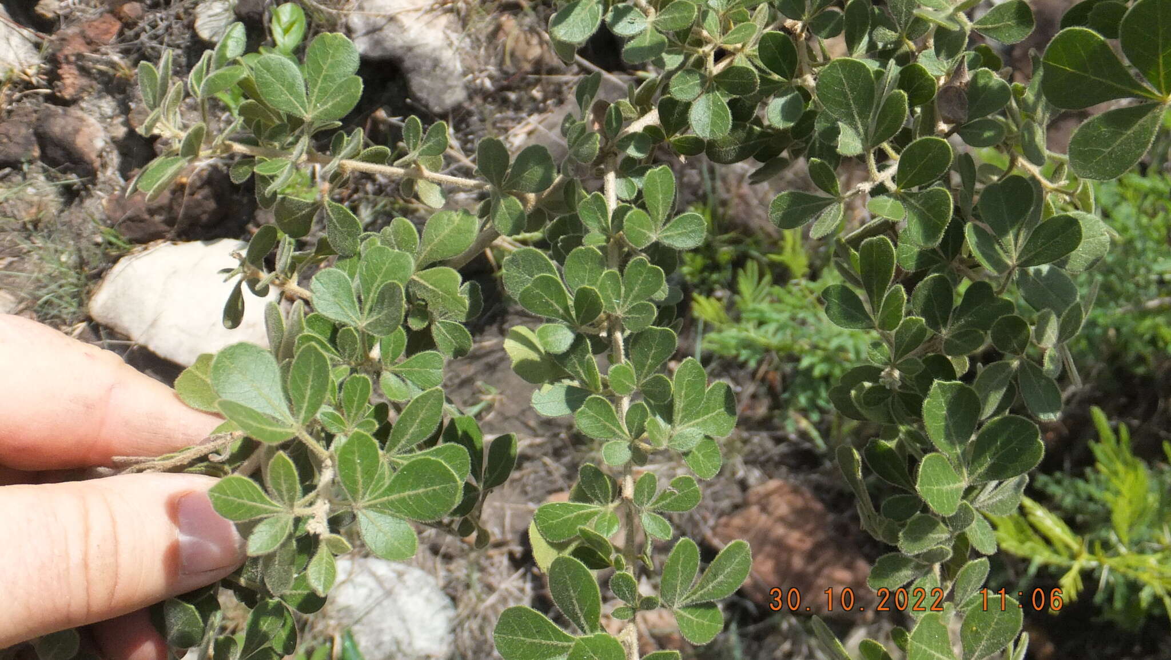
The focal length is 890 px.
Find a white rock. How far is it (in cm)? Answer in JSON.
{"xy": [176, 300], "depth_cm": 20.8}
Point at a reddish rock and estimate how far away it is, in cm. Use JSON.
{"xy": [796, 550], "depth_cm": 20.6}
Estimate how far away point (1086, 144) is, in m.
0.09
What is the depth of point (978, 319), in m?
0.10
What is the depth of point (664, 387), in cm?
10.5
